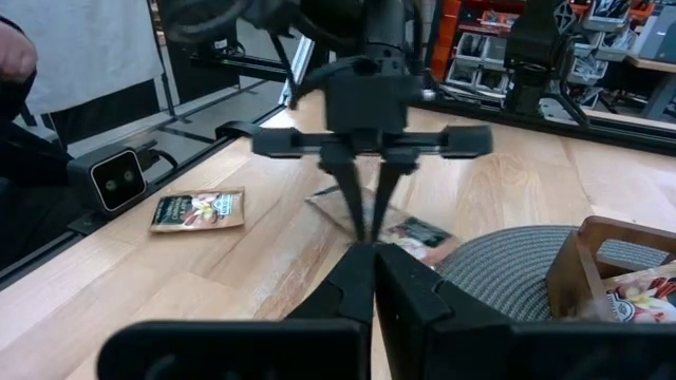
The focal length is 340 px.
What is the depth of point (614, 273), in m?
0.239
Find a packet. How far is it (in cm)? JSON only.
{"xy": [205, 209], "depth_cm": 30.5}
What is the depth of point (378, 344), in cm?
21.4
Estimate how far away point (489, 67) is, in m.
1.959
